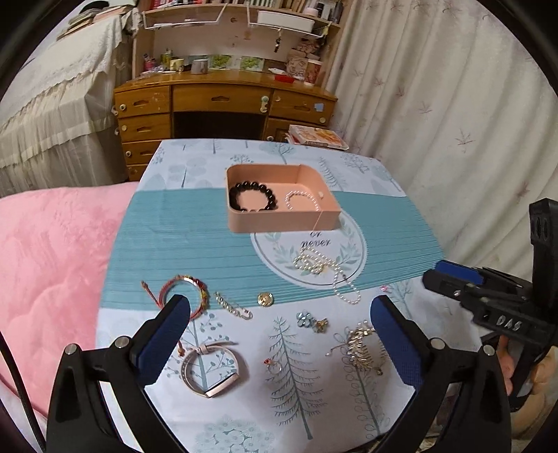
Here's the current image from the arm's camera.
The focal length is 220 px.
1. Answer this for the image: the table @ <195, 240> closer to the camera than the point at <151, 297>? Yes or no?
no
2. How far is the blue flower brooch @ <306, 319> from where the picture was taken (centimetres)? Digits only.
26.0
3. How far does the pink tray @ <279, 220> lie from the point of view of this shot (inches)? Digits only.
12.7
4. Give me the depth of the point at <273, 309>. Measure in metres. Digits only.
0.262
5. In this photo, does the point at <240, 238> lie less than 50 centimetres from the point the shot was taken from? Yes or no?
yes
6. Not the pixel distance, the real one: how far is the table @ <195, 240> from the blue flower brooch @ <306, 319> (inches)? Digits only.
7.6
